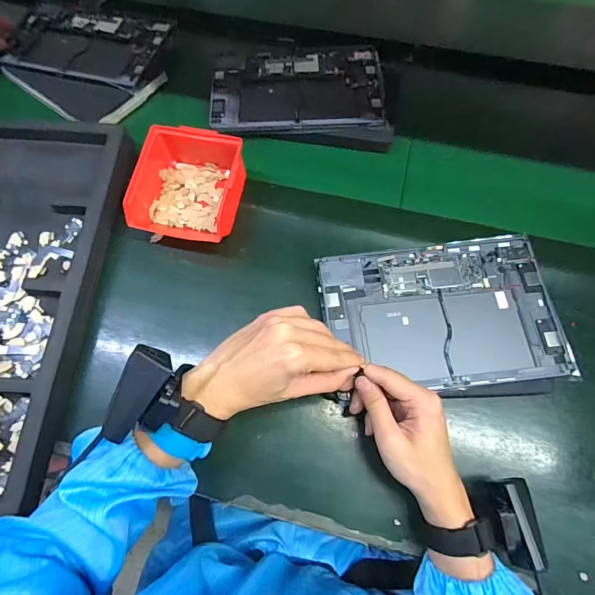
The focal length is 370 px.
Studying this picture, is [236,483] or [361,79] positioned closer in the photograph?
[236,483]

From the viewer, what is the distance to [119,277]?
18.51 inches

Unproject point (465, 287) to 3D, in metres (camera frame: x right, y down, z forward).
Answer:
(0.197, -0.012, 0.432)

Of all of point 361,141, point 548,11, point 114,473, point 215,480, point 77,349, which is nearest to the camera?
point 114,473

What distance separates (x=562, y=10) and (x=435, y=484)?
118.0 centimetres

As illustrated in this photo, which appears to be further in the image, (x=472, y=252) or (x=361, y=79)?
(x=361, y=79)

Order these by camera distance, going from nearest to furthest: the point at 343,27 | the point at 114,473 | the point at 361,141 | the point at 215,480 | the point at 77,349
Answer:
the point at 114,473 → the point at 215,480 → the point at 77,349 → the point at 361,141 → the point at 343,27

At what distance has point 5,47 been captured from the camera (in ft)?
1.882

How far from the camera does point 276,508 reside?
1.235ft

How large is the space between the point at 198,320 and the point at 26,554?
0.845 feet

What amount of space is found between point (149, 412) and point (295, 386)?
120mm

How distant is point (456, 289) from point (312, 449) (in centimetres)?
24.6

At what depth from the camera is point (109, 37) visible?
597mm

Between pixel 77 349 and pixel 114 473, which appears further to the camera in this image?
pixel 77 349

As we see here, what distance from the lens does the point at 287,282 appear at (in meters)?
0.463

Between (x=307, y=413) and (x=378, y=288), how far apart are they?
16.4 cm

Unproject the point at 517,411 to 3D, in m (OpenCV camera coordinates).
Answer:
(0.240, 0.125, 0.401)

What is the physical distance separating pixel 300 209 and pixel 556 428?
388 mm

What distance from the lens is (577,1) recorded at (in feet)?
2.875

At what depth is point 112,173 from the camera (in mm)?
476

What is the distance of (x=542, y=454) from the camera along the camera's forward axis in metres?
0.387

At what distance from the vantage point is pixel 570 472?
0.380m

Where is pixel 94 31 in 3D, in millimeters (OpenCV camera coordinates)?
(-333, -438, 605)
